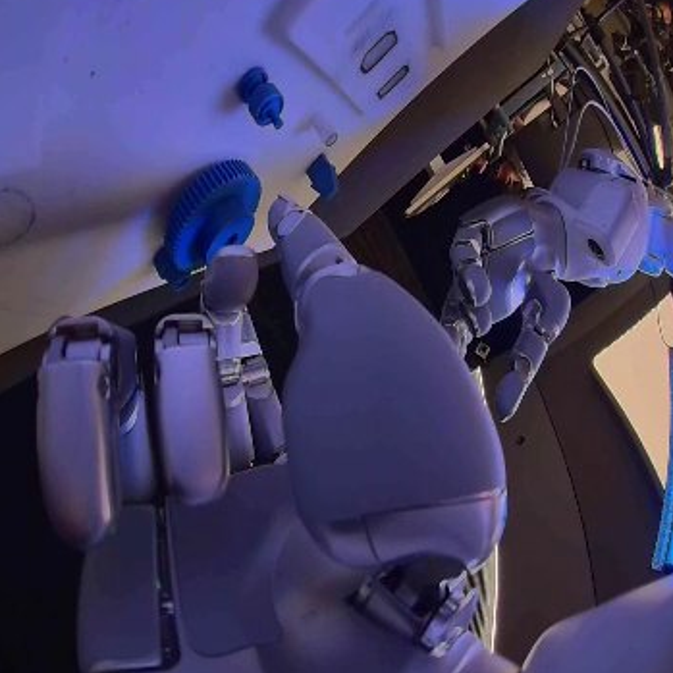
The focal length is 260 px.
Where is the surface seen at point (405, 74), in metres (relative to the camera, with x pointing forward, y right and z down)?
(0.128, 0.049, -0.129)

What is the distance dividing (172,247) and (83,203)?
0.170 ft

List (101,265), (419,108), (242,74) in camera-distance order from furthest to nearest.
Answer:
(419,108) > (101,265) > (242,74)

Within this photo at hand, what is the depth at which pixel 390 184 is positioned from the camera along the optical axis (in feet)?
1.44

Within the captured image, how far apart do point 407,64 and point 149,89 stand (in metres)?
0.14

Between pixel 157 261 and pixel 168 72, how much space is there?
98 millimetres

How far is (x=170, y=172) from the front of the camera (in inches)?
3.42

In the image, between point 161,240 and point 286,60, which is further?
point 161,240

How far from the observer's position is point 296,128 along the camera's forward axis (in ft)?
0.41

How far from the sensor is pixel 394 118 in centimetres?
20.0

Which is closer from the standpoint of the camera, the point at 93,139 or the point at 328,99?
the point at 93,139

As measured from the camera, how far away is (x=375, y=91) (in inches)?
5.03

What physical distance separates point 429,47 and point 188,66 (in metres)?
0.14

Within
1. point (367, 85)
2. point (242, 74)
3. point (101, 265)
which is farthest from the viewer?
point (367, 85)

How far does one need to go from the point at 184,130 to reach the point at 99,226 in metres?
0.05

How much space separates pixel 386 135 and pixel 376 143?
0.01 meters

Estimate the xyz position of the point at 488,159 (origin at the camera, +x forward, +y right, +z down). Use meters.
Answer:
(1.160, 0.852, -0.737)

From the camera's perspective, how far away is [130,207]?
0.08 m

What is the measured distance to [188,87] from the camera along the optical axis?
6.1cm

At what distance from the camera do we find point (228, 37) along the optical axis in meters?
0.06

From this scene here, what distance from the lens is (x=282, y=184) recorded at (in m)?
0.17

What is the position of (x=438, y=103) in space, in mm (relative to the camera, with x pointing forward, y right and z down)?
(229, 119, -198)

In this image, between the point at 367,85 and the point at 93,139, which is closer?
the point at 93,139
